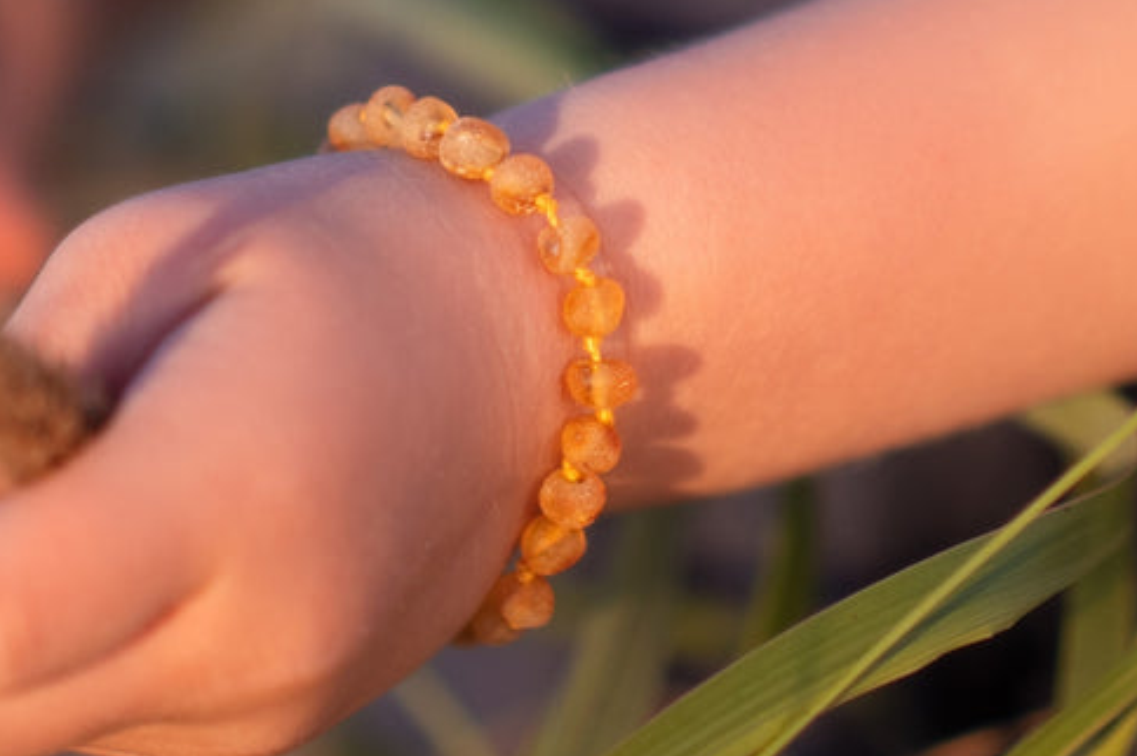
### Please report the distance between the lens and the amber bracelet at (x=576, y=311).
0.233 metres.

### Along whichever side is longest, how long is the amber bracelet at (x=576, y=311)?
0.045 metres.

